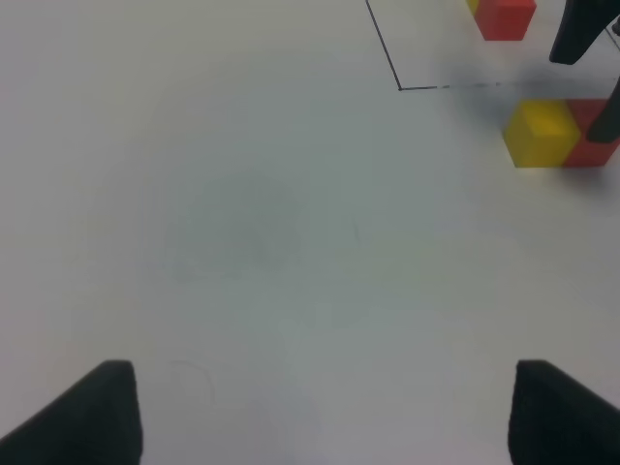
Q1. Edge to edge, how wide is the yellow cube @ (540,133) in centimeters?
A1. 6.2

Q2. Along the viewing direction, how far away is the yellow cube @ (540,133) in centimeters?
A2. 45.9

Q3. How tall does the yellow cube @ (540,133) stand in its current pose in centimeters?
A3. 3.9

